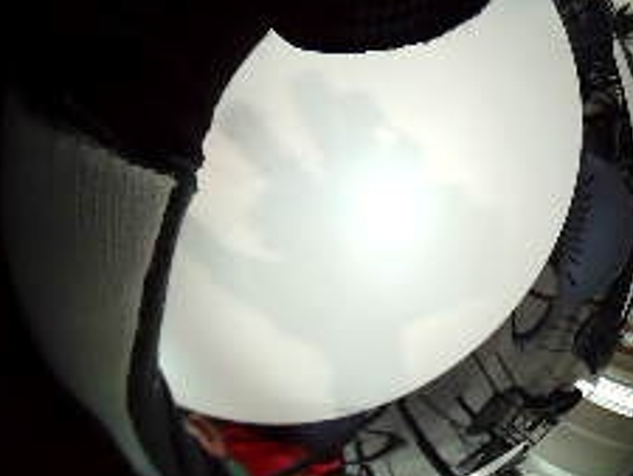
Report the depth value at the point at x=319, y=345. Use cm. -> Roughly 17.7 centimeters.
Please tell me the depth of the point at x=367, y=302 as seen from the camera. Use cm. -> Estimated at 17.2 centimeters.
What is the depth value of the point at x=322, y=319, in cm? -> Somewhere near 17.3 centimeters.
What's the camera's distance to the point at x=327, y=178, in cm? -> 15.3 centimeters, roughly.
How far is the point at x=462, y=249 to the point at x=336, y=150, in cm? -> 14.8 centimeters
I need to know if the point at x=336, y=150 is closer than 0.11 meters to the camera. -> nope
